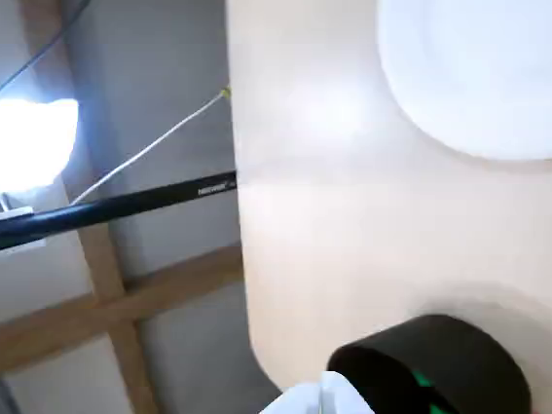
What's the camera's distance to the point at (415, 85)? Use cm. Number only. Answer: 25.2
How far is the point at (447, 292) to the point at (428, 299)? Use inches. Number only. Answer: 0.7
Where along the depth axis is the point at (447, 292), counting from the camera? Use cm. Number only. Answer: 26.0
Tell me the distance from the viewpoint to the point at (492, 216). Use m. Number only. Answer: 0.229
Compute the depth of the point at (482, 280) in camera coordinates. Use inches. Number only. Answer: 9.4
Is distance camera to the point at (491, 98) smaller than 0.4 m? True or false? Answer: True
